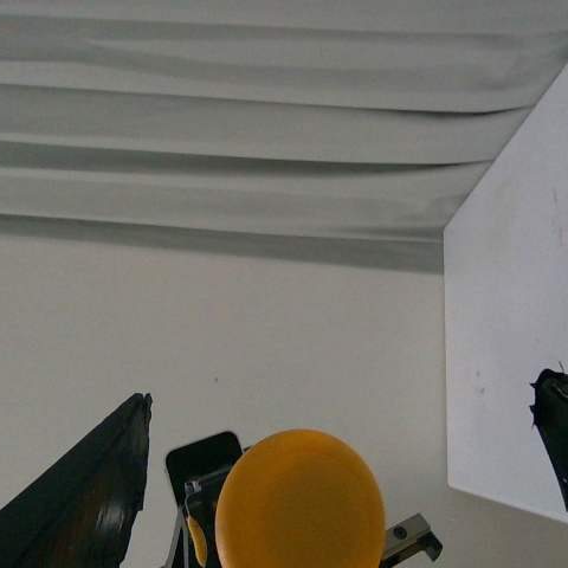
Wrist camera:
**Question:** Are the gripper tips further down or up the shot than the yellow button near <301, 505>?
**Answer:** Up

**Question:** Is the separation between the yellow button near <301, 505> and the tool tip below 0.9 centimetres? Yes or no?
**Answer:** No

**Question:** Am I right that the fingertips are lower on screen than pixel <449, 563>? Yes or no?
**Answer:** No

